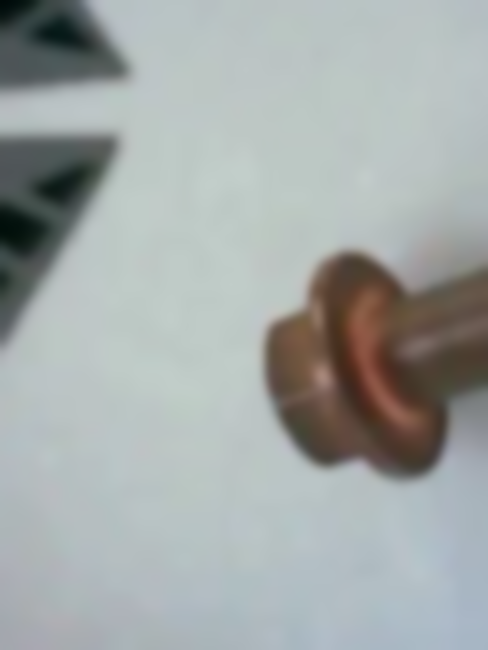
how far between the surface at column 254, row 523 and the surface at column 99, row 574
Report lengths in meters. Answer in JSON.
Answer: {"value_m": 0.038}
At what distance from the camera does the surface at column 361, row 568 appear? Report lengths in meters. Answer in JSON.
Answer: {"value_m": 0.206}
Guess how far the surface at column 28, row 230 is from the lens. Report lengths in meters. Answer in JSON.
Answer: {"value_m": 0.075}
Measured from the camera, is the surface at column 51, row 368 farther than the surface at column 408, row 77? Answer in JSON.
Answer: {"value": false}
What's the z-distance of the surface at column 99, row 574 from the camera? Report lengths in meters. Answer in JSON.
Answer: {"value_m": 0.179}
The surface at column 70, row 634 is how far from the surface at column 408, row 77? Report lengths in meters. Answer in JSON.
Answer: {"value_m": 0.157}
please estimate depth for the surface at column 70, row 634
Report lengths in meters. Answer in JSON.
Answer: {"value_m": 0.176}
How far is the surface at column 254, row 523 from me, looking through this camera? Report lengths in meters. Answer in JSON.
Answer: {"value_m": 0.194}
